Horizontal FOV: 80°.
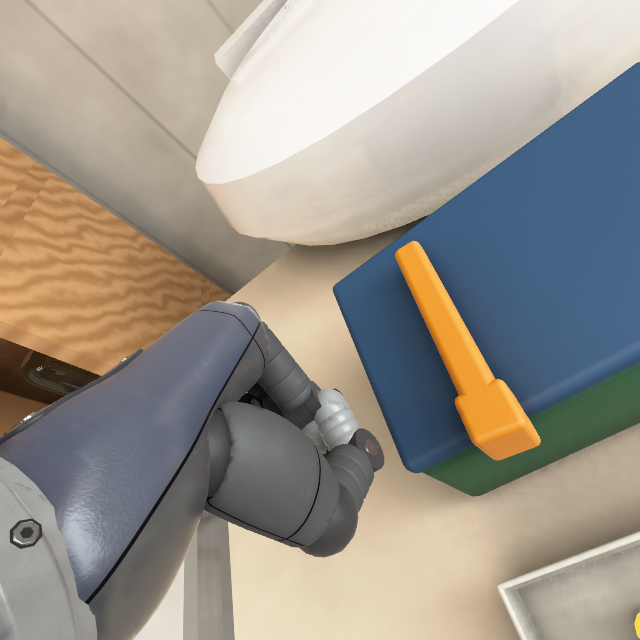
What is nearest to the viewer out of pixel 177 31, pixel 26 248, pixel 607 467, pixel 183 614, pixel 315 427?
pixel 315 427

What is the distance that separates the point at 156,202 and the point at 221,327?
1.00m

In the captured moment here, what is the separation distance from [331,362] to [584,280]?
0.24m

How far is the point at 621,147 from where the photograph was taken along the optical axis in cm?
19.0

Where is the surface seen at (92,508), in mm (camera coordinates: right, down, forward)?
(-38, 32, 63)

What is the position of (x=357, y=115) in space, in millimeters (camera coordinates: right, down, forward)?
(28, -151, 278)

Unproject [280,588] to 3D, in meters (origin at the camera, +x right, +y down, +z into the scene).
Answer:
(-0.031, 0.212, 0.298)

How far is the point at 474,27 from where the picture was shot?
0.780 feet

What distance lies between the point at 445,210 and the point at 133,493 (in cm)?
22.9

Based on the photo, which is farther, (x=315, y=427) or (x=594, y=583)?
(x=594, y=583)

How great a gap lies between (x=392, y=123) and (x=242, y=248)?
2.984ft

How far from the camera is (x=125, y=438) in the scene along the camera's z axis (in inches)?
2.87

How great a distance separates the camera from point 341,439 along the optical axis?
0.479 feet

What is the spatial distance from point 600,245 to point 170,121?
93.4cm

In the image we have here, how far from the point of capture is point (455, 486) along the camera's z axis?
0.705 feet

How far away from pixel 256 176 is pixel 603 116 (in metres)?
0.26

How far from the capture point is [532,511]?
0.23 metres

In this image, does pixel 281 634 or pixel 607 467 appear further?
pixel 281 634

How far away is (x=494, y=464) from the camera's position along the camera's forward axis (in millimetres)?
201

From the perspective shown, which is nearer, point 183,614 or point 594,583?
point 594,583

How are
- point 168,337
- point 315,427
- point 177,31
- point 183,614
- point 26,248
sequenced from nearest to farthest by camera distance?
point 168,337 → point 315,427 → point 26,248 → point 183,614 → point 177,31

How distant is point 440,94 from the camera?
0.26 meters

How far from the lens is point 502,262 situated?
199 millimetres
